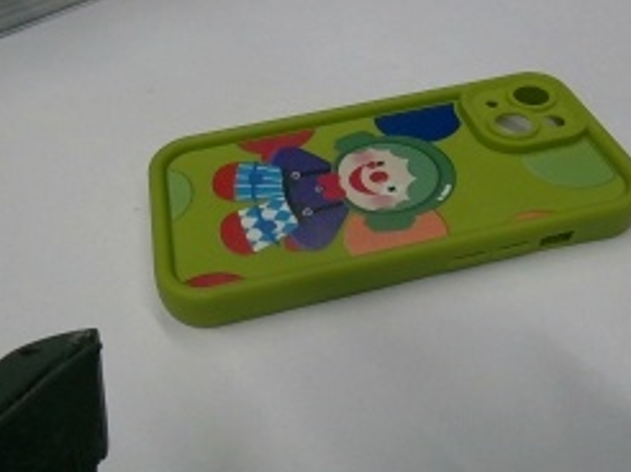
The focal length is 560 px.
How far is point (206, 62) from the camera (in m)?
0.250
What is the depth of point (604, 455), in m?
0.131
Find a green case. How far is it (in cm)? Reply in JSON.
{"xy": [321, 206], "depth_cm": 17.3}
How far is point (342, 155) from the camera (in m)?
0.187
